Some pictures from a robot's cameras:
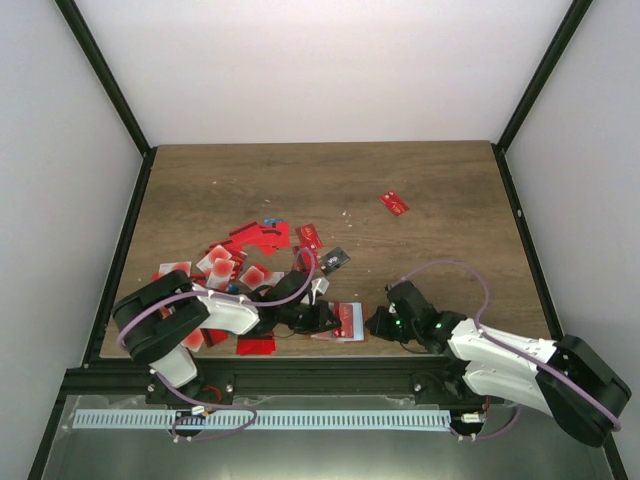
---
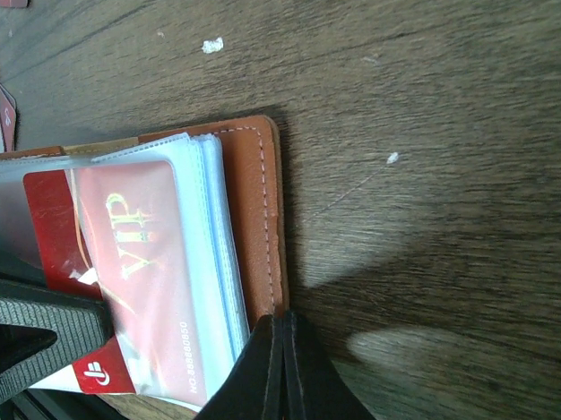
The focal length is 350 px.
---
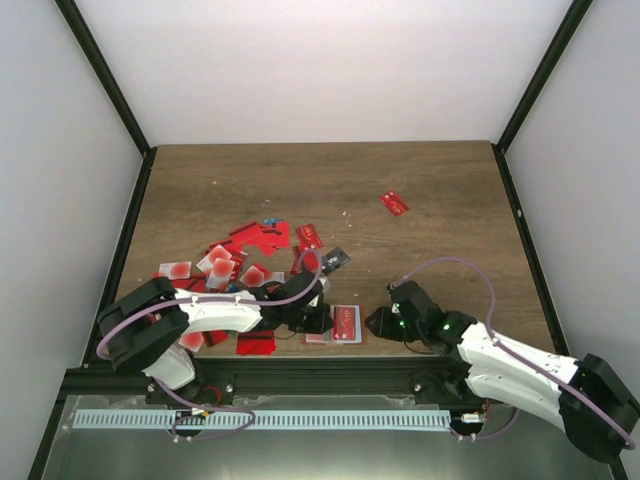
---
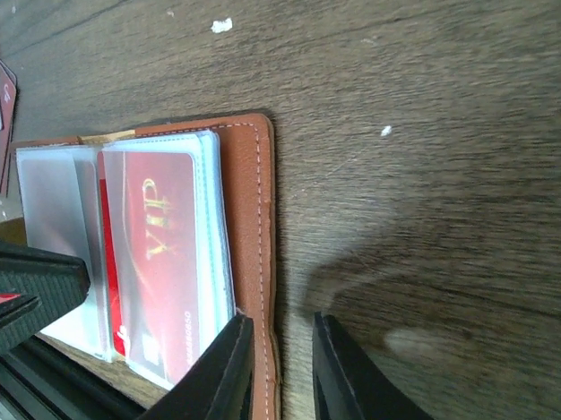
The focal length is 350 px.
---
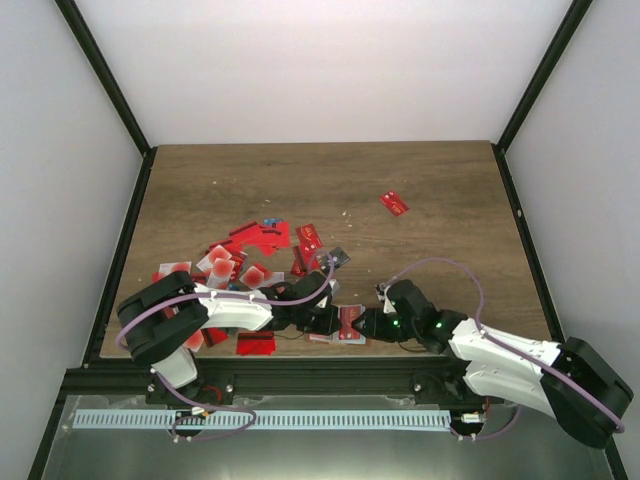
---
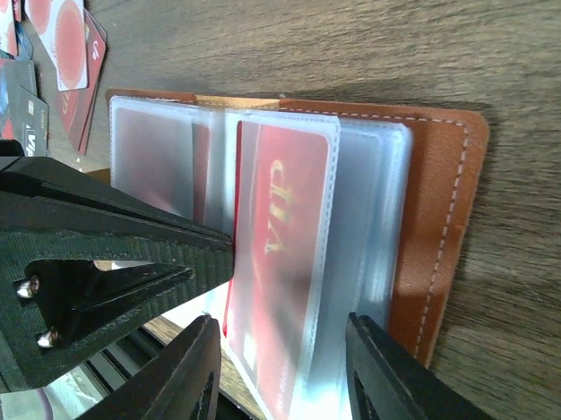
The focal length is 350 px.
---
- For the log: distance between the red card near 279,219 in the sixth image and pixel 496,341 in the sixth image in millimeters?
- around 61 mm
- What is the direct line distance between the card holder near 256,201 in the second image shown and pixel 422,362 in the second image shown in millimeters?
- around 54 mm
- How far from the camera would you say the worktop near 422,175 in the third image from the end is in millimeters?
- around 79 mm
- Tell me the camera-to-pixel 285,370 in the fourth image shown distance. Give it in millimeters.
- around 110 mm
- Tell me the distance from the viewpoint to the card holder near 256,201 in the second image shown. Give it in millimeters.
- around 91 mm
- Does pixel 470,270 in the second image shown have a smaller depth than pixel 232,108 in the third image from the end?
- yes
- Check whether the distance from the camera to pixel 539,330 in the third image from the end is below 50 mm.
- no
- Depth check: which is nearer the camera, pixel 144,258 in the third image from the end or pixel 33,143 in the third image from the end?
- pixel 144,258 in the third image from the end
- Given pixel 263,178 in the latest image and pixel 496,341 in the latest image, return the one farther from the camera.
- pixel 263,178 in the latest image
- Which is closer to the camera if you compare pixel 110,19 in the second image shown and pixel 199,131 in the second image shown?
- pixel 199,131 in the second image shown
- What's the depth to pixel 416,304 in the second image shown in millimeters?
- around 76 mm
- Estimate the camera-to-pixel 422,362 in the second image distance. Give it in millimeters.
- around 77 mm
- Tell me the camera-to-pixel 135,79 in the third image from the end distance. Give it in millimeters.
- around 134 mm
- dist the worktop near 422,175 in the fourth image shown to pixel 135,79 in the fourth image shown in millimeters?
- around 112 mm
